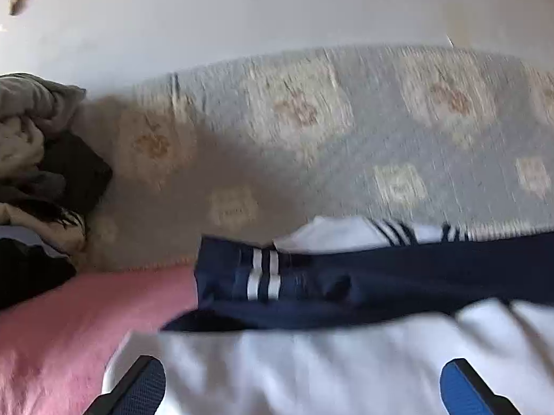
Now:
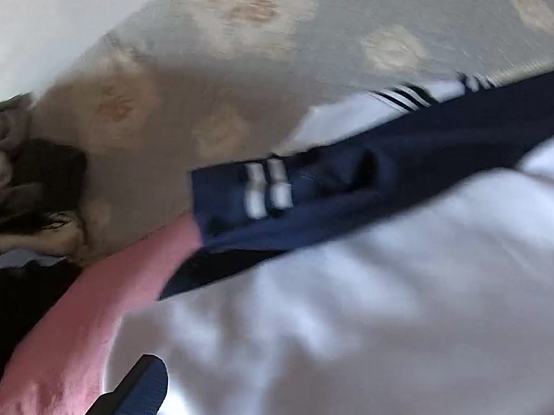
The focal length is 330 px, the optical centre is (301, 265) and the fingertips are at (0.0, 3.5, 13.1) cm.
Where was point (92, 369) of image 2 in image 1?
[79, 362]
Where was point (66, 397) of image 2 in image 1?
[44, 375]
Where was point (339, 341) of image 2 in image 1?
[293, 405]
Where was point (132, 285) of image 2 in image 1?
[124, 307]
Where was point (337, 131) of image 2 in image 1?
[329, 245]
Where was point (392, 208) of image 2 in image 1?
[351, 322]
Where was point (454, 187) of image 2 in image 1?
[400, 319]
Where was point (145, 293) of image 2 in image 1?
[139, 320]
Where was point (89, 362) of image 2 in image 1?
[74, 355]
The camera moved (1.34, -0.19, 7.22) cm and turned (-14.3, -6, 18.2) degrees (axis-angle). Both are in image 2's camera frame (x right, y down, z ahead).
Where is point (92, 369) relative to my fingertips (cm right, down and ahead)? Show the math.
Match in image 1: (79, 362)
Lens distortion: large, but it has little effect on this depth
Corrected for the turn = (79, 362) rotated by (14.3, 6, -18.2) degrees = (161, 327)
Shift in x = 161 − 92 = 69 px
Pixels from centre = 161 − 301 = -140 px
Depth = (focal length × move right − pixels from centre × move ahead) / shift = (330 × 1.34 − (-140) × 7.22) / 69 = (442.2 − (-1010.8)) / 69 = 1453 / 69 = 21.1 cm
Right of the camera ≈ -16.4 cm
Down from the camera ≈ 8.1 cm
Offset = (right, down, depth) − fingertips = (-16.4, 8.1, 21.1) − (0.0, 3.5, 13.1) = (-16.4, 4.6, 8.0) cm
Is that point where the fingertips would close? no
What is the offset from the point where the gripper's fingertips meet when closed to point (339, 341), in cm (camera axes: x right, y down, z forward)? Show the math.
Match in image 1: (293, 405)
Lens distortion: too large to triangulate
Depth ≈ 13.0 cm
Right of the camera = (x − centre x) × depth / focal length = (339 − 301) × 13.0 / 330 = 1.5 cm
Down from the camera = (y − centre y) × depth / focal length = (341 − 265) × 13.0 / 330 = 3.0 cm
Offset = (right, down, depth) − fingertips = (1.5, 3.0, 13.0) − (0.0, 3.5, 13.1) = (1.5, -0.5, -0.1) cm
Is that point where the fingertips would close? yes
